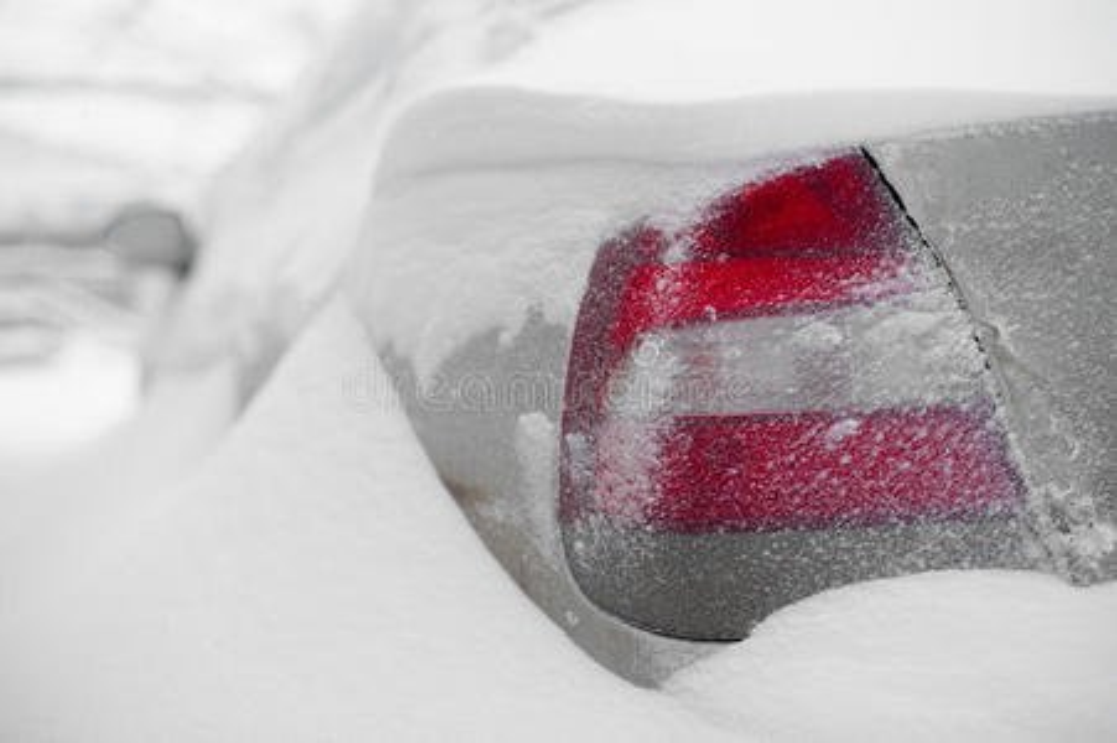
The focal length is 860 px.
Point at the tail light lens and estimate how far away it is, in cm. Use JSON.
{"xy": [778, 372], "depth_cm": 60.0}
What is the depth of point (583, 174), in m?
0.67
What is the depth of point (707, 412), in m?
0.61
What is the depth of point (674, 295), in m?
0.62
